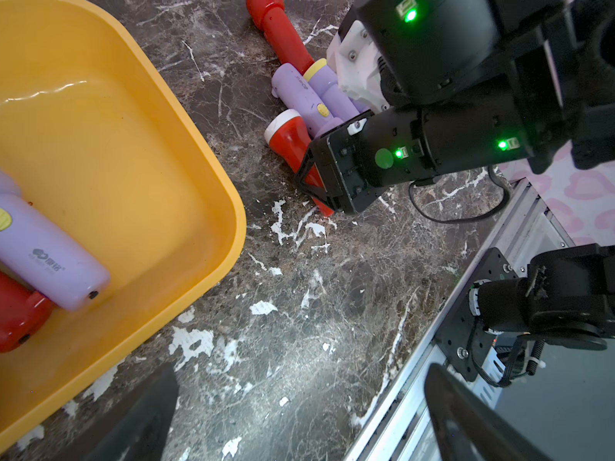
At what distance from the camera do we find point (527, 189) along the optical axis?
51.7 centimetres

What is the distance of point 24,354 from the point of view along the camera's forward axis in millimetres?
180

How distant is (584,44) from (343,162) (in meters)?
0.132

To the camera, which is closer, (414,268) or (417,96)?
(417,96)

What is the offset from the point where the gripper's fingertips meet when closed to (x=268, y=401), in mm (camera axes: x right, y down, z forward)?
(-33, 98, 143)

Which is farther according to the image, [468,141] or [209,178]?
[209,178]

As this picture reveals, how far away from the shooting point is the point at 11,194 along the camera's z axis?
17.8cm

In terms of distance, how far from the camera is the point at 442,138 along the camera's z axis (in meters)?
0.161

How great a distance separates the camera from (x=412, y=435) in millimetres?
285

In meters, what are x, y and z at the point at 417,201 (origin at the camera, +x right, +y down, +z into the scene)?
(0.161, -0.040, 0.386)

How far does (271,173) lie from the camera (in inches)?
11.92

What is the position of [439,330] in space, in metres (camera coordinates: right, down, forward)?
(0.167, 0.119, 0.333)

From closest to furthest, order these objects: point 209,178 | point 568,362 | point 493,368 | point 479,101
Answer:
point 479,101 → point 209,178 → point 493,368 → point 568,362

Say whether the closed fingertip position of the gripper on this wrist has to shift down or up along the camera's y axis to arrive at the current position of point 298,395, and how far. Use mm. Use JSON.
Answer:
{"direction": "down", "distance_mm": 99}

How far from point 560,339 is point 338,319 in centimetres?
23.6

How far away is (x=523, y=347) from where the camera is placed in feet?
1.239

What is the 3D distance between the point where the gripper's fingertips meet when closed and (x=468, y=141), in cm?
14.9

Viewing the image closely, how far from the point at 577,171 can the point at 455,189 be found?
24.0cm

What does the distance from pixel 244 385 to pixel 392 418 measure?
0.166 meters

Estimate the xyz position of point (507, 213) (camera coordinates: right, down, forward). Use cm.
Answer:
(35.5, -2.8, 46.9)

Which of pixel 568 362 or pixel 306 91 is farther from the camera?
pixel 568 362

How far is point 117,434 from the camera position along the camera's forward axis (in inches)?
2.54

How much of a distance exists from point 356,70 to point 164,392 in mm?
247

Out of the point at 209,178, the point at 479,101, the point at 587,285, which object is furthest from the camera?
the point at 587,285

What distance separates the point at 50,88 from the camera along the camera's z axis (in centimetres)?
22.5

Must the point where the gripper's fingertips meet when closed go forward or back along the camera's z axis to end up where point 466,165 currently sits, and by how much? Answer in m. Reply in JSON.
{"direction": "forward", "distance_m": 0.069}

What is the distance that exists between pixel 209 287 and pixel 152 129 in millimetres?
168
